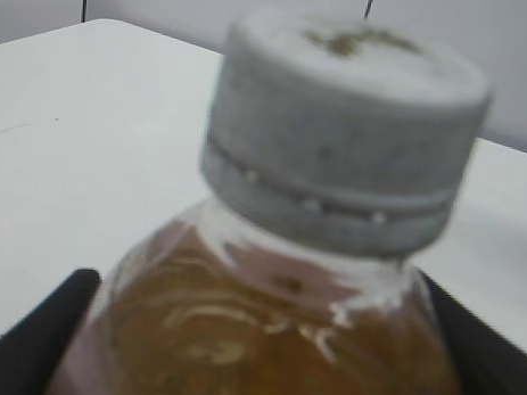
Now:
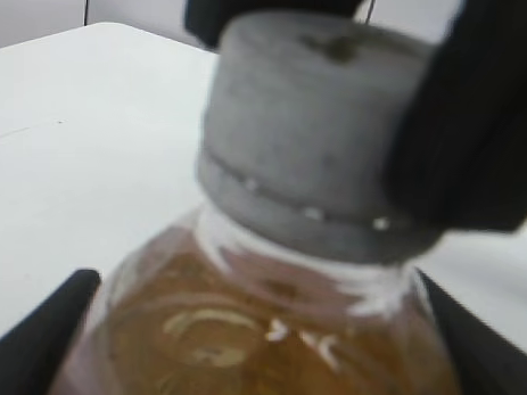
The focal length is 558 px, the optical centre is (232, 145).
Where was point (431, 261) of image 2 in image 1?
[433, 257]
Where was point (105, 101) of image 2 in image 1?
[105, 99]
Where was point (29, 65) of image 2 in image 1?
[28, 62]
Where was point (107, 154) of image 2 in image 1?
[108, 151]
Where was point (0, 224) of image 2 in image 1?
[2, 222]
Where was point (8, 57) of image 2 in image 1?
[7, 54]
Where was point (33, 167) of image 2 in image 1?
[34, 165]
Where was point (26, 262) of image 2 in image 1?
[29, 259]
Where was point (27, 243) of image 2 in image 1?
[30, 240]
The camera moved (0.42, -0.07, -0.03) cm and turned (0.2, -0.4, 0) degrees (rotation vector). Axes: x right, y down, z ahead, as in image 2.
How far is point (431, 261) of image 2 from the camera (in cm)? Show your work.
Match in image 1: (433, 257)
Lens distortion: small
Without the rotation = (433, 257) rotated by (-0.2, 0.4, 0) degrees = (438, 259)
Disparity in x = 438 - 431 = 7 px, too small to triangulate
Estimated depth ≈ 40.3 cm
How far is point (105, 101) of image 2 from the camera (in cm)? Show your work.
Match in image 1: (105, 99)
Lens distortion: small
Without the rotation = (105, 99) rotated by (-0.2, 0.4, 0) degrees = (109, 101)
Disparity in x = 109 - 105 = 4 px, too small to triangulate
Estimated depth ≈ 54.5 cm
